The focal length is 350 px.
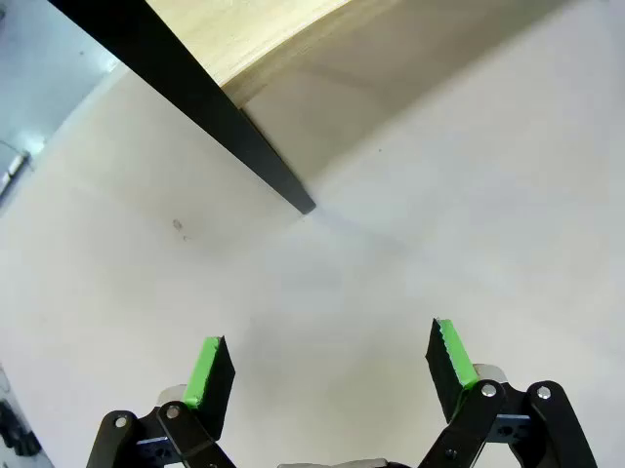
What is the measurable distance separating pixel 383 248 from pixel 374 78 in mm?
124

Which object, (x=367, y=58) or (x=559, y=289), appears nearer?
(x=559, y=289)

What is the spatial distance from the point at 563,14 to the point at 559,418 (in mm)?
359

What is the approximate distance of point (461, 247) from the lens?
221mm

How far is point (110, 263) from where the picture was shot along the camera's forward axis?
243 mm

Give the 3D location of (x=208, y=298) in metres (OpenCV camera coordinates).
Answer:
(-0.076, 0.033, 0.234)

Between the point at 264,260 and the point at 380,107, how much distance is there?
0.438ft

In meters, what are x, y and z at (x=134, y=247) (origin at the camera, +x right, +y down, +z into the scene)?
(-0.140, -0.003, 0.242)

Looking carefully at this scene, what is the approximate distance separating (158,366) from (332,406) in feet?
0.427

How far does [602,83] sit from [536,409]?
1.018 ft

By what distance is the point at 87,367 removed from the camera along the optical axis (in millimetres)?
240

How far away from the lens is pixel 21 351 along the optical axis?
0.818 feet

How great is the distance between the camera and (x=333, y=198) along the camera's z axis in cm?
23.0

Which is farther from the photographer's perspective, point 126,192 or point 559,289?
point 126,192

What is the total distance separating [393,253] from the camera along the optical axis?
224 mm

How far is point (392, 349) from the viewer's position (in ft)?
0.724

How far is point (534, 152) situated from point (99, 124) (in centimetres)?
35.5

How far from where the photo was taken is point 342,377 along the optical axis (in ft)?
0.729

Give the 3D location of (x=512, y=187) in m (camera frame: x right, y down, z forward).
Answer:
(0.136, -0.044, 0.220)

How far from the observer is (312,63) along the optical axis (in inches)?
9.35

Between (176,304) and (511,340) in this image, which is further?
(176,304)
